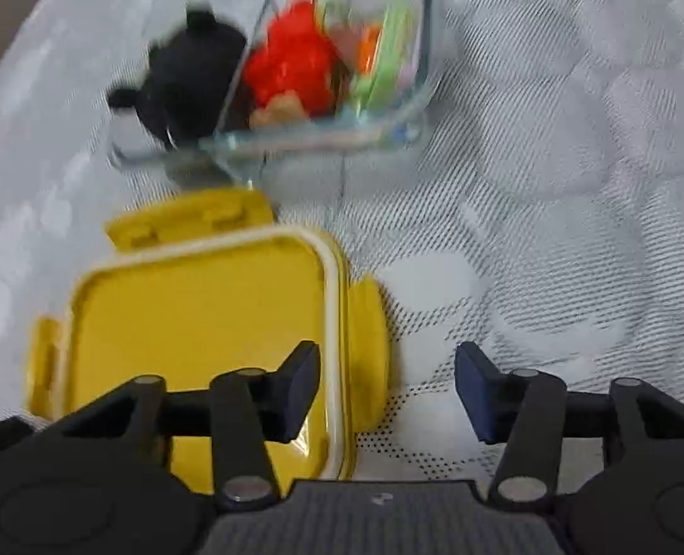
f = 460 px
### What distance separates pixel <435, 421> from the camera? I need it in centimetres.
Approx. 18.7 centimetres.

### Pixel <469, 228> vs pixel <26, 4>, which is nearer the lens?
Pixel <469, 228>.

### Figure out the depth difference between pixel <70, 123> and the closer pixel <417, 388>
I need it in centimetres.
Approx. 18.0 centimetres.

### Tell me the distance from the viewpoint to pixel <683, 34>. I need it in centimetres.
Approx. 19.9 centimetres.

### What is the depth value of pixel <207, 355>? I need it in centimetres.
Approx. 20.2 centimetres.

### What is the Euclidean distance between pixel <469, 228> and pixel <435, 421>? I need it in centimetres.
Approx. 8.9 centimetres.

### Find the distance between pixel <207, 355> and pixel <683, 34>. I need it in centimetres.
Approx. 32.0 centimetres.

